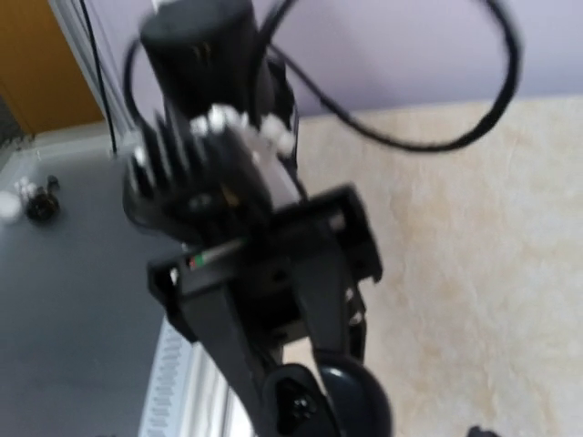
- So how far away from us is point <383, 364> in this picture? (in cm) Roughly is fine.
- About 41 cm.
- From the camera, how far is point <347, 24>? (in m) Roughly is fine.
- About 0.63 m.
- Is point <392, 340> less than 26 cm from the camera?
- No.
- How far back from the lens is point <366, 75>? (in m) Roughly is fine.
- About 0.69 m.
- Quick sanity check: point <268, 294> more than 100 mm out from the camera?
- Yes.
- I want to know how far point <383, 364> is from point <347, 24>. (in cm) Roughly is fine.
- About 46 cm.
